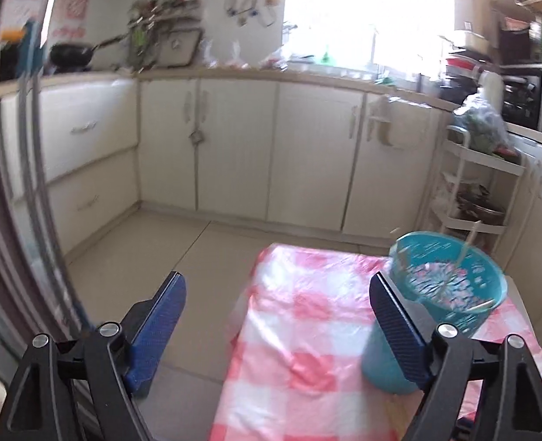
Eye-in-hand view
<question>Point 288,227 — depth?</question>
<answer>about 1335 millimetres</answer>
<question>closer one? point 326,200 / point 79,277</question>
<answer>point 79,277</answer>
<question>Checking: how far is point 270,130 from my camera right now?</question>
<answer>about 1127 millimetres</answer>
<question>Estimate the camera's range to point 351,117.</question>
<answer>about 1040 millimetres</answer>
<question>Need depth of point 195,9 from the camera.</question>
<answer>about 1284 millimetres</answer>
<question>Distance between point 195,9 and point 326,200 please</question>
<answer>about 1456 millimetres</answer>
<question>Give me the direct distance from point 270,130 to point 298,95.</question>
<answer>about 195 millimetres</answer>
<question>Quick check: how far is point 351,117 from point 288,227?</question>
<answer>about 605 millimetres</answer>
